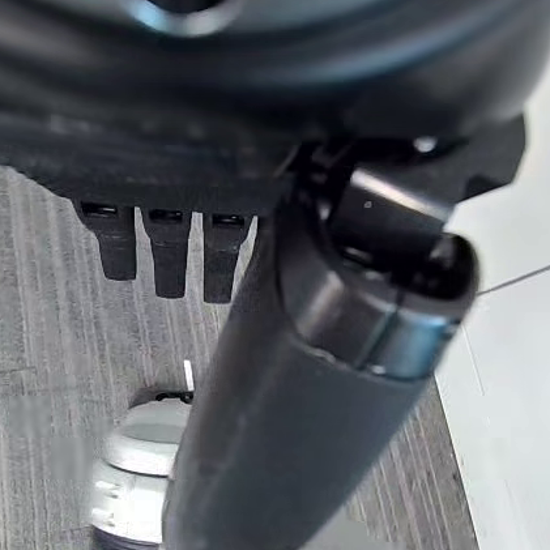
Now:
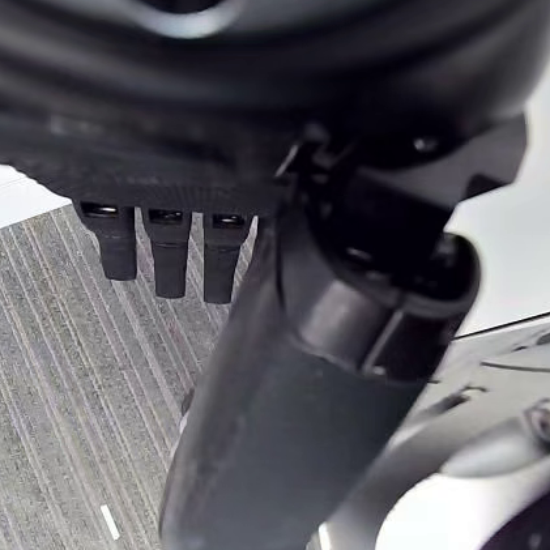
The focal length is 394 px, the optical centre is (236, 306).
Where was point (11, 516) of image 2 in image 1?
[110, 343]
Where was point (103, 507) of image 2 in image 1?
[188, 362]
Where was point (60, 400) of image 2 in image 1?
hidden
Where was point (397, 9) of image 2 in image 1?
on the gripper
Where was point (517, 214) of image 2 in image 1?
out of view
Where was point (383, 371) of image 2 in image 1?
on the gripper
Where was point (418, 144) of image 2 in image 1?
on the gripper
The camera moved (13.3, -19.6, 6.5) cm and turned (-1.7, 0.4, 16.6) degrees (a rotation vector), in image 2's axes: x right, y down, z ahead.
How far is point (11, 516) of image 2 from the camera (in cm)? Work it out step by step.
Match in image 1: (110, 343)
Lens distortion: small
With the camera's turn undone = (110, 343) rotated by (1.7, -0.4, -16.6) degrees = (122, 366)
Disparity in y = 366 - 516 = -150 px
Pixels from centre = 366 - 306 = 60 px
Depth = (focal length · move down - pixels from centre · move ahead) / disparity = (394 · (-19.6) - 60 · 6.5) / (-150) = (-7722.4 - 390) / (-150) = -8112.4 / (-150) = 54.1 cm
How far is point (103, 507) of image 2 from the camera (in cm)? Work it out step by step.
Match in image 1: (188, 362)
Lens distortion: small
With the camera's turn undone = (188, 362) rotated by (1.7, -0.4, -16.6) degrees = (202, 362)
Disparity in y = 362 - 507 = -145 px
Pixels from centre = 362 - 306 = 56 px
Depth = (focal length · move down - pixels from centre · move ahead) / disparity = (394 · (-19.6) - 56 · 6.5) / (-145) = (-7722.4 - 364) / (-145) = -8086.4 / (-145) = 55.8 cm
